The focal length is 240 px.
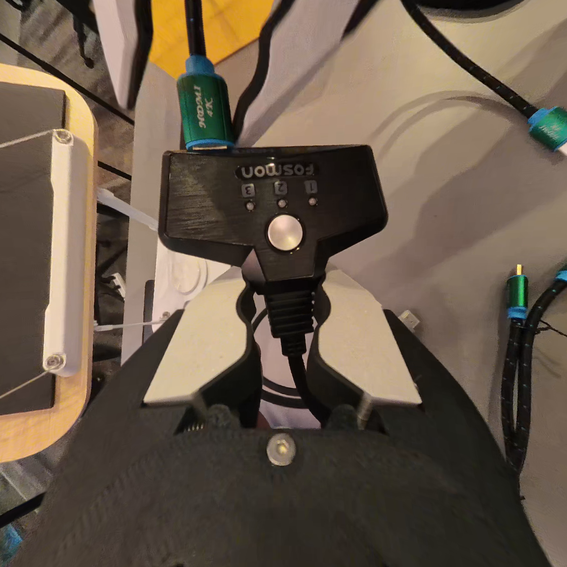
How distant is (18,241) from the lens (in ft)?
0.655

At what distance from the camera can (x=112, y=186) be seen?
1.923 meters

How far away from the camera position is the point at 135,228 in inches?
17.92

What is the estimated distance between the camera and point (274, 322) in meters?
0.108

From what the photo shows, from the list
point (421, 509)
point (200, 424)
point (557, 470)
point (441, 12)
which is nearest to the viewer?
point (421, 509)

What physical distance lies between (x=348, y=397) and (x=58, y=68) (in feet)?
13.872

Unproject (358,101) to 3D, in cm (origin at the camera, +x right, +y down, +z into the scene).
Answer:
(8.4, -20.3, 26.5)

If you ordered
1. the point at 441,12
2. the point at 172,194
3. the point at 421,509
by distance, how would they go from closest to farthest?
the point at 421,509 < the point at 172,194 < the point at 441,12

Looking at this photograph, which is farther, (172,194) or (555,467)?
(555,467)

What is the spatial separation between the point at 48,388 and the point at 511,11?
50.7 cm

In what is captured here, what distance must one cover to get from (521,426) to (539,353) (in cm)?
6.1

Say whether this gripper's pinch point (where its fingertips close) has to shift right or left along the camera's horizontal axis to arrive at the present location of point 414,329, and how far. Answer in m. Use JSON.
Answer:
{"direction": "right", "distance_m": 0.126}

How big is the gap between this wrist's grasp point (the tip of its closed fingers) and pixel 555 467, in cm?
25.6

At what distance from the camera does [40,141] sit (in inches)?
8.36

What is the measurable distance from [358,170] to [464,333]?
190mm

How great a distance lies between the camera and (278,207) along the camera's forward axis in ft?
0.325

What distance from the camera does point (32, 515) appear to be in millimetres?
2228

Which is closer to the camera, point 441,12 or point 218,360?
point 218,360

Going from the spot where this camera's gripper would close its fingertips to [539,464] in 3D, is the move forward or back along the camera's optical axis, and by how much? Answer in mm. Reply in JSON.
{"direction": "forward", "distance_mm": 41}

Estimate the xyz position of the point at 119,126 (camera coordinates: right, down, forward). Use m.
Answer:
(-1.325, -1.268, 1.922)

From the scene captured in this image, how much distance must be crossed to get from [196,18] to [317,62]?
0.052 metres

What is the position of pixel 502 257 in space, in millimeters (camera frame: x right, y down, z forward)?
(185, -22, 201)

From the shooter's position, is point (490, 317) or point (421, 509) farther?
point (490, 317)

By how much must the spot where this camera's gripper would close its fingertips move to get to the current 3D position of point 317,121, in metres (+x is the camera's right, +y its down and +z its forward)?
(0.041, -0.185, 0.145)

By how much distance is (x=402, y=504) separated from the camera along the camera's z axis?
0.137 ft

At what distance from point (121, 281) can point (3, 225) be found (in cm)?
139.4

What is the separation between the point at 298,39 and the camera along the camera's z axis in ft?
0.265
